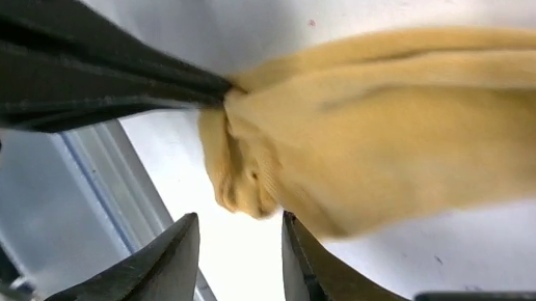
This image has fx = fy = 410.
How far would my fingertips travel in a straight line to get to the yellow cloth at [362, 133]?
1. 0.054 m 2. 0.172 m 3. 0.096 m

1

